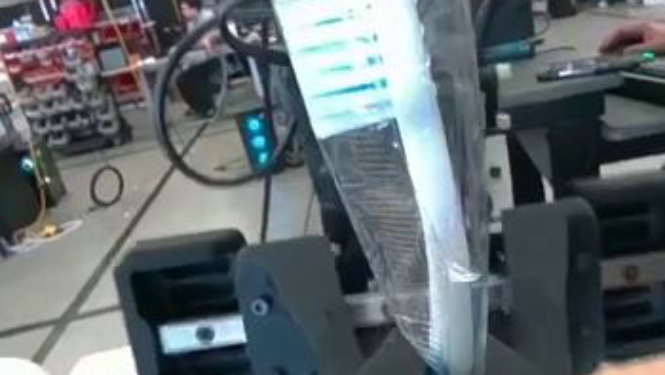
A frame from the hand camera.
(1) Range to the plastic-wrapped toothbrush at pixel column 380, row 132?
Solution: About 3.8 in from the camera.
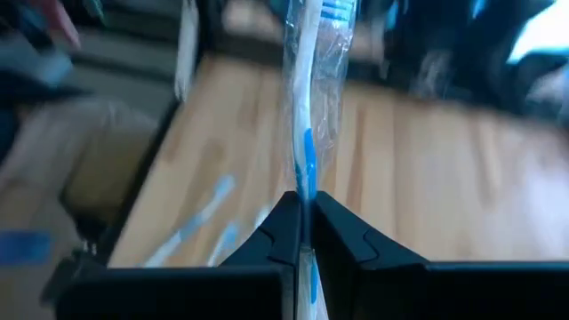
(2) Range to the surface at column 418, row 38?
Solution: About 18.3 in from the camera.
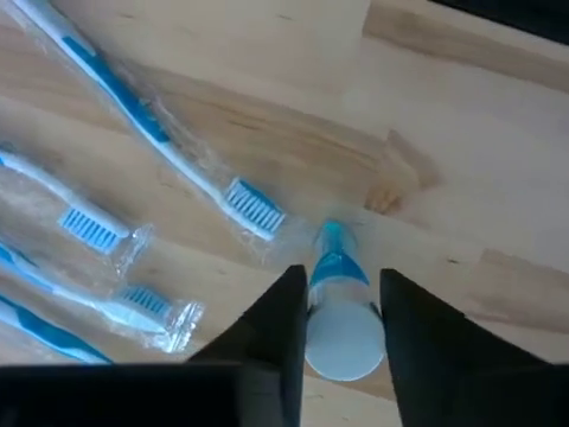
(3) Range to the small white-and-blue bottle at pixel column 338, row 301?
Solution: About 4.2 in from the camera.
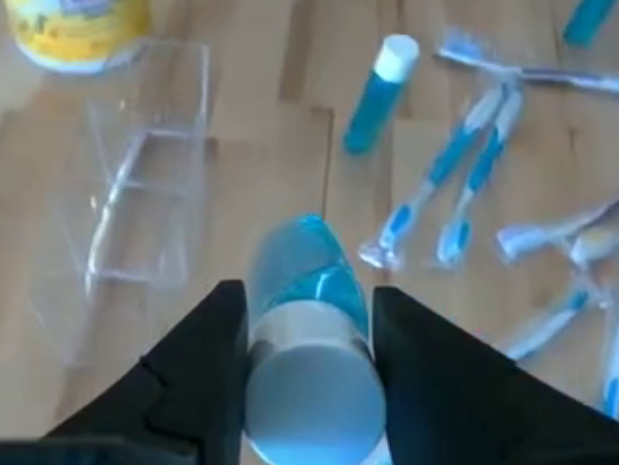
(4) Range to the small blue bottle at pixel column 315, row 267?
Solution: About 5.1 in from the camera.
